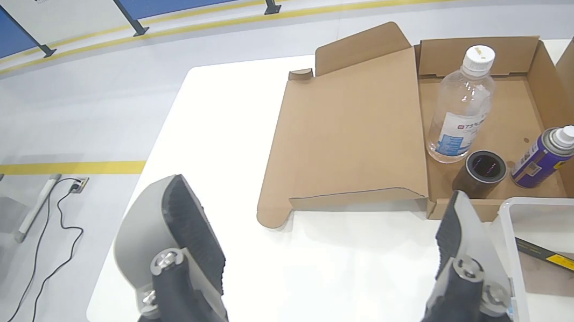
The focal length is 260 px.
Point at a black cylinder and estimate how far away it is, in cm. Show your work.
Pixel: (485, 172)
Endpoints: (463, 166), (496, 186)
Apparent span = √((496 − 463)² + (186 − 166)²) = 39 px
Physical span ≈ 4.7 cm
Depth = focal length × physical span ÷ apparent span = 260 × 4.7 ÷ 39 = 31.3 cm
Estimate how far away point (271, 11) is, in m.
2.280
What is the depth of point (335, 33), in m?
1.960
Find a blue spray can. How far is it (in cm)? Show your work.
Pixel: (545, 154)
Endpoints: (533, 143), (558, 168)
Apparent span = √((558 − 533)² + (168 − 143)²) = 35 px
Physical span ≈ 4.3 cm
Depth = focal length × physical span ÷ apparent span = 260 × 4.3 ÷ 35 = 31.9 cm
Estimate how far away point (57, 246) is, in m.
1.431
